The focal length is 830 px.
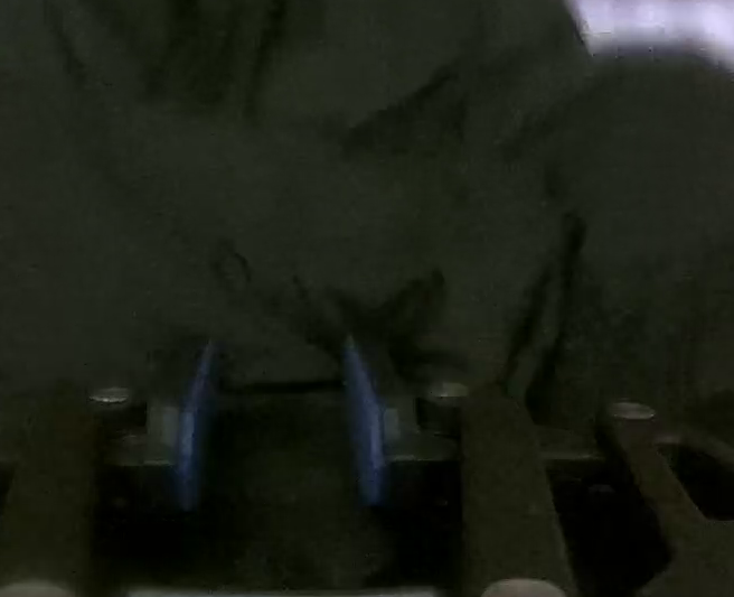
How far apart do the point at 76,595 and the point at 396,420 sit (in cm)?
4.9

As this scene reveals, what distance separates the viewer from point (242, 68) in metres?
0.257

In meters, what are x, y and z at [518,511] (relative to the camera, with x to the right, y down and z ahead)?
(0.014, 0.020, 0.074)

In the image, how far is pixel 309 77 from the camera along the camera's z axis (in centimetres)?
25.1

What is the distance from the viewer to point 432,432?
0.099 meters

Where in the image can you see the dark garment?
(178, 174)

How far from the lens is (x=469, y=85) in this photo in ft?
0.799

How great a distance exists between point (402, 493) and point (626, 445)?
26mm

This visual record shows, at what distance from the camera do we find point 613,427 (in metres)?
0.090

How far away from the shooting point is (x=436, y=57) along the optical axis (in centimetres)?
25.1

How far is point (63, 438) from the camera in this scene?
82mm

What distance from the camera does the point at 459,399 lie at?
10.1 centimetres

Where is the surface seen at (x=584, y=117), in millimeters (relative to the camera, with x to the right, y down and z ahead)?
(61, -49, 222)
